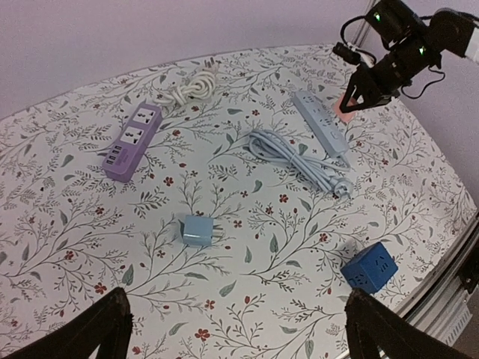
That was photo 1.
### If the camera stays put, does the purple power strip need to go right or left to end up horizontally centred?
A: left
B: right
B

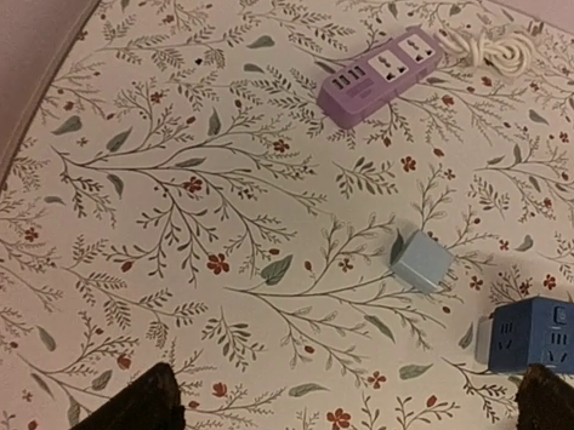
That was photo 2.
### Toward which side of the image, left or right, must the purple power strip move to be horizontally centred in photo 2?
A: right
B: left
B

